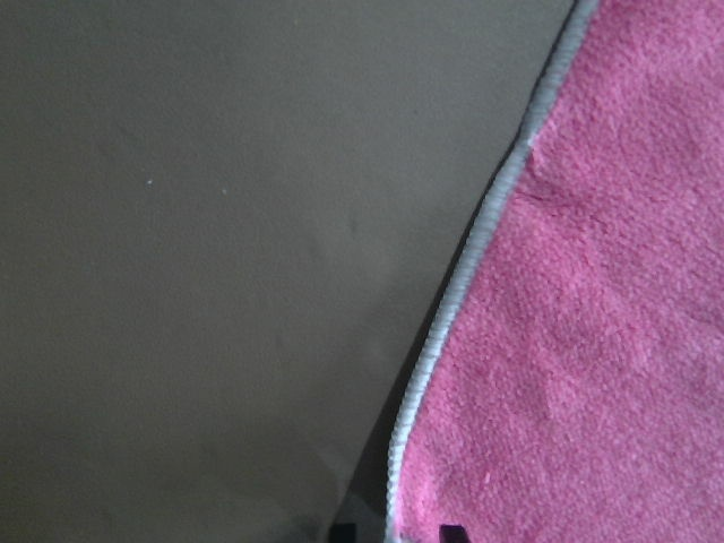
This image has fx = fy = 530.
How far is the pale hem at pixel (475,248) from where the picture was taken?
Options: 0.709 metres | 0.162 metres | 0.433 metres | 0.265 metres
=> 0.162 metres
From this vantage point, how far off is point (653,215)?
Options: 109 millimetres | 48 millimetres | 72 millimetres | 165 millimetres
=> 165 millimetres
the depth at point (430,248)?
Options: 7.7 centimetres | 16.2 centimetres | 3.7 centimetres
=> 16.2 centimetres
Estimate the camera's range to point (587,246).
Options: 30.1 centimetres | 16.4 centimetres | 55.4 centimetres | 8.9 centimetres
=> 16.4 centimetres
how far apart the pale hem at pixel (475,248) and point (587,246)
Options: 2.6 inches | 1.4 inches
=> 1.4 inches
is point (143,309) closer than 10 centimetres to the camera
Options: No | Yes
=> No
